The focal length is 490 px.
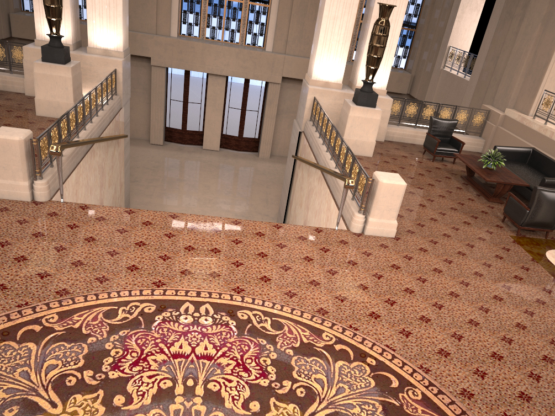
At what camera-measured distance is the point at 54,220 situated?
5.86m

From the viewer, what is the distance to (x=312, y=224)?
921 cm

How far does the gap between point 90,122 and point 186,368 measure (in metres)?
6.03

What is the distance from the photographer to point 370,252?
6.36 m

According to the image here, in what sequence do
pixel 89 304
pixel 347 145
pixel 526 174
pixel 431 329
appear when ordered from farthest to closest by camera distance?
pixel 526 174 > pixel 347 145 > pixel 431 329 > pixel 89 304

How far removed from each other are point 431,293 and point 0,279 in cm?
461

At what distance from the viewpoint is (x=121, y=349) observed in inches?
159

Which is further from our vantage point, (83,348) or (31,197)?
(31,197)

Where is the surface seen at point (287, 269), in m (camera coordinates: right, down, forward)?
(0.12, 0.72, 5.65)

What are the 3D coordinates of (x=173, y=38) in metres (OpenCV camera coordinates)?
(-3.41, -5.49, 16.62)

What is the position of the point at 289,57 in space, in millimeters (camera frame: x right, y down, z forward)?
(411, -5058, 17172)

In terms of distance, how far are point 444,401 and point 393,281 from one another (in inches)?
74.8

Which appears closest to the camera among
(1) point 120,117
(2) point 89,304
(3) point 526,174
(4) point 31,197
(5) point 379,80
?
(2) point 89,304

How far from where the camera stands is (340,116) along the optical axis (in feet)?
34.8

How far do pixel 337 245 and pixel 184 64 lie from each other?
40.7ft

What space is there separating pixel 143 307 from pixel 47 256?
1353 mm

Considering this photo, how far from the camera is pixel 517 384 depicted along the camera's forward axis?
14.4ft

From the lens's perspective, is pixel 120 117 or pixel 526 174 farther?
pixel 120 117

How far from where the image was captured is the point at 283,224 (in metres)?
6.73

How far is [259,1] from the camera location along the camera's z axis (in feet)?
56.8

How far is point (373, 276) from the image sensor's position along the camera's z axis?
229 inches

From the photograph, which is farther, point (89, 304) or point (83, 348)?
point (89, 304)

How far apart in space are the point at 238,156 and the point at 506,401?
15051 mm
